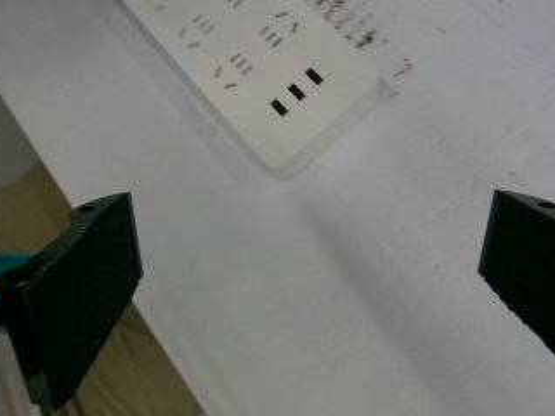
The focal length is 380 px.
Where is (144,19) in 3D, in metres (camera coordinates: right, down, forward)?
(-0.092, -0.131, 0.259)

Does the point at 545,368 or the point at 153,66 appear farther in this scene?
the point at 153,66

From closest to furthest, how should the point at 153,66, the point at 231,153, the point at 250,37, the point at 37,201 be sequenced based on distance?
the point at 250,37
the point at 231,153
the point at 153,66
the point at 37,201

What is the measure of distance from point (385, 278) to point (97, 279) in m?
0.182

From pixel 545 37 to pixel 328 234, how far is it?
0.584 ft

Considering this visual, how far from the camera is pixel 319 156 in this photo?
247mm

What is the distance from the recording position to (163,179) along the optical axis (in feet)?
0.881

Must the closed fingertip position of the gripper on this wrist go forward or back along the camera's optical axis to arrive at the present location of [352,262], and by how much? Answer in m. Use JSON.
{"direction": "forward", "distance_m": 0.120}

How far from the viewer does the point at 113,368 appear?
0.388 m

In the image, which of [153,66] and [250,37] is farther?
[153,66]

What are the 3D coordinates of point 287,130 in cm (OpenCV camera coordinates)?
(0.6, -4.6, 22.5)

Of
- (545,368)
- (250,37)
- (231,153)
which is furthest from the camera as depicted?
(231,153)

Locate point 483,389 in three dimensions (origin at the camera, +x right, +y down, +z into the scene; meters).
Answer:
(0.113, 0.099, 0.207)

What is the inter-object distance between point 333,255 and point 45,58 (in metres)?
0.286

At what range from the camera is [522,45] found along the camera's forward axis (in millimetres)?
232

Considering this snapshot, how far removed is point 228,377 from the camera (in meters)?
0.237

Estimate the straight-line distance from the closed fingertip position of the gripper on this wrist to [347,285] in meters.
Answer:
0.130

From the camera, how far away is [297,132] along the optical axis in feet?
0.731

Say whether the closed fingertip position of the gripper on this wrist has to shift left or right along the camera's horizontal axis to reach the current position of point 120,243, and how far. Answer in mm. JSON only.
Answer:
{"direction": "left", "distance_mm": 45}

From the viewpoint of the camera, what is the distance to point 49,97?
302 mm

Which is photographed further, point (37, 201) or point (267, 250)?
point (37, 201)

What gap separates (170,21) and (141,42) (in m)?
0.050

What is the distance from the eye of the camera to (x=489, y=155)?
0.225 metres

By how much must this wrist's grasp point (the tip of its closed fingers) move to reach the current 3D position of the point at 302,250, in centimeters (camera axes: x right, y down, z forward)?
(0.9, 2.1, 12.7)

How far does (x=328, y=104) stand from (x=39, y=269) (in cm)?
18.7

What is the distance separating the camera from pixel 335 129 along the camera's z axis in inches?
9.11

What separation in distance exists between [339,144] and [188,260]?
12.7 centimetres
